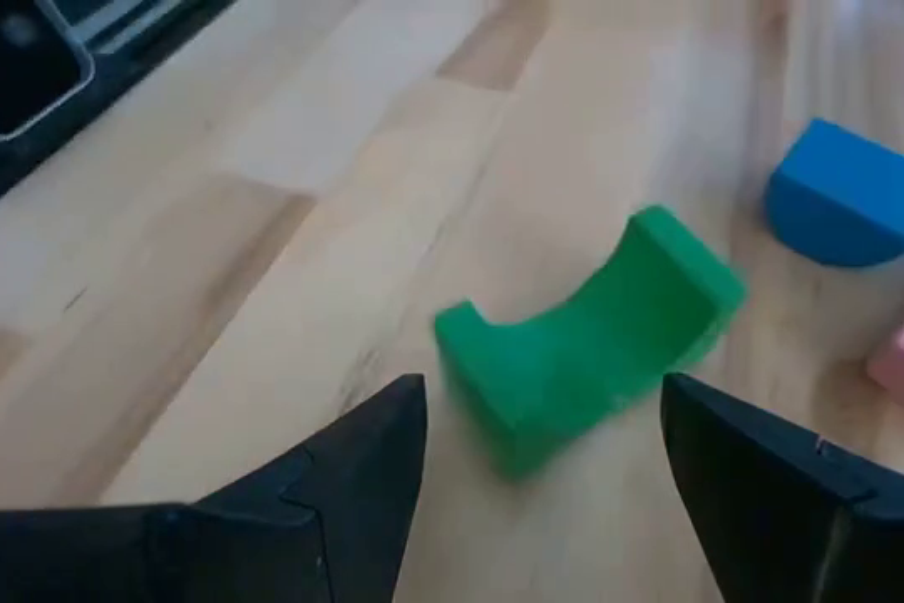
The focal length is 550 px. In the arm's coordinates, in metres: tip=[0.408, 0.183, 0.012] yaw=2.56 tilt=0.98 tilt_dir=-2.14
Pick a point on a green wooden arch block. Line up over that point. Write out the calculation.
Green wooden arch block: pixel (558, 369)
Where the gripper would land: (549, 407)
Error right in the picture ≈ 0.003 m
Error up in the picture ≈ 0.009 m
Picture right, in the arm's axes = (cos(yaw), sin(yaw)) = (cos(2.56), sin(2.56)) = (-0.836, 0.549)
Picture up, in the arm's axes = (-sin(yaw), cos(yaw)) = (-0.549, -0.836)
Move = error right * picture right + error up * picture up = 0.003 * (-0.836, 0.549) + 0.009 * (-0.549, -0.836) = (-0.007, -0.006) m
Target = tip + move = (0.408, 0.183) + (-0.007, -0.006) = (0.401, 0.177) m
Length of the move = sqrt((-0.007)^2 + (-0.006)^2) = 0.009 m
Already lined up (within 0.02 m)? 0.009 < 0.02, so yes
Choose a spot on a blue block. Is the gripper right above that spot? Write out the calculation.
Blue block: pixel (851, 198)
Where the gripper would land: (549, 407)
Error right in the picture ≈ 0.080 m
Error up in the picture ≈ 0.055 m
Picture right, in the arm's axes = (cos(yaw), sin(yaw)) = (cos(2.56), sin(2.56)) = (-0.836, 0.549)
Picture up, in the arm's axes = (-sin(yaw), cos(yaw)) = (-0.549, -0.836)
Move = error right * picture right + error up * picture up = 0.080 * (-0.836, 0.549) + 0.055 * (-0.549, -0.836) = (-0.097, -0.002) m
Target = tip + move = (0.408, 0.183) + (-0.097, -0.002) = (0.311, 0.181) m
Length of the move = sqrt((-0.097)^2 + (-0.002)^2) = 0.097 m
Lined up (within 0.02 m)? 0.097 >= 0.02, so no
